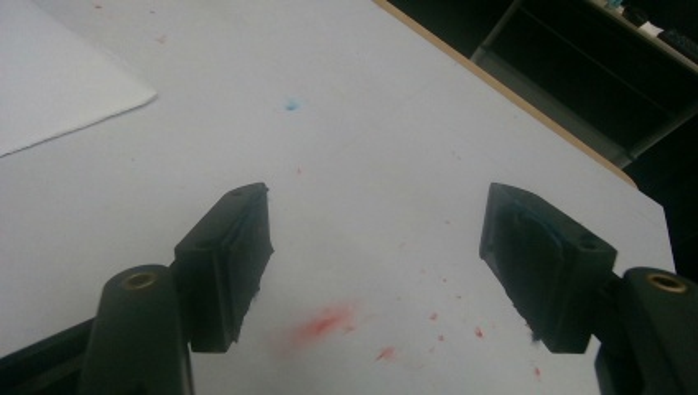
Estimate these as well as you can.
[INFO] depth to the surface at <198, 297>: 7.0 cm
[INFO] viewer distance to the surface at <132, 241>: 14.4 cm
[INFO] nearest pick (the surface at <134, 170>, the surface at <285, 181>): the surface at <134, 170>
[INFO] the surface at <236, 274> depth estimate: 7.6 cm
[INFO] viewer distance to the surface at <550, 23>: 135.9 cm
[INFO] the surface at <331, 306> z distance from camera: 16.2 cm
